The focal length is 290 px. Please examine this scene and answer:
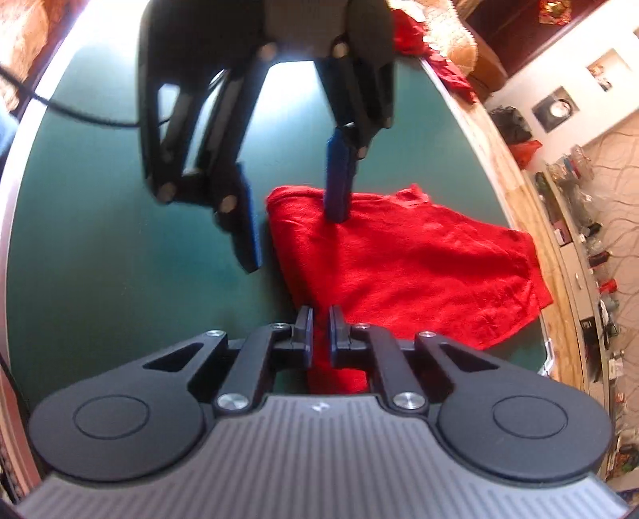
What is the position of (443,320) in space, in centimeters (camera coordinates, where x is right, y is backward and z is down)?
(8.3, -18.8, 5.1)

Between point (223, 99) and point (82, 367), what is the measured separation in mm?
131

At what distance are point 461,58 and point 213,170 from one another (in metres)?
1.473

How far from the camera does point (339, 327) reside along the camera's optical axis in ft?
0.345

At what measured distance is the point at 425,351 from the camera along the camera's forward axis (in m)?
0.081

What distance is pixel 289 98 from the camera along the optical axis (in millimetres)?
238

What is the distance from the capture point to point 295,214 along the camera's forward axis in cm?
16.8

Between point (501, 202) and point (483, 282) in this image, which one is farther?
point (501, 202)

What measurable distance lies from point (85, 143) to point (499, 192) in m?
0.498

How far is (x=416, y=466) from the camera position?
0.038 m

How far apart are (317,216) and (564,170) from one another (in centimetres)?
198.2

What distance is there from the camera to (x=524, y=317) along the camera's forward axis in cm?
26.7

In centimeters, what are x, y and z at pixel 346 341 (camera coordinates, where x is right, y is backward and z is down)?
(0.9, -9.6, 3.2)

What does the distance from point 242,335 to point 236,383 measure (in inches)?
3.41

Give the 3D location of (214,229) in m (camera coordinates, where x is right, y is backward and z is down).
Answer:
(-0.059, -0.161, -0.008)

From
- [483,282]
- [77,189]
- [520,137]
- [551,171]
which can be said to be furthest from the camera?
[520,137]

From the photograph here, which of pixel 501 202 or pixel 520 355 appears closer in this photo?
pixel 520 355

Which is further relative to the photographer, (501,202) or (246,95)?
(501,202)

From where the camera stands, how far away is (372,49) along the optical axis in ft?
0.370

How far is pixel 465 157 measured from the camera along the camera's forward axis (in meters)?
0.377

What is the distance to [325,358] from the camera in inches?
5.37

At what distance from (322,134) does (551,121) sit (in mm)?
2200

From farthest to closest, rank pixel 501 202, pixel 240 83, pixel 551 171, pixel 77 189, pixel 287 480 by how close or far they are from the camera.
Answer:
pixel 551 171 → pixel 501 202 → pixel 77 189 → pixel 240 83 → pixel 287 480
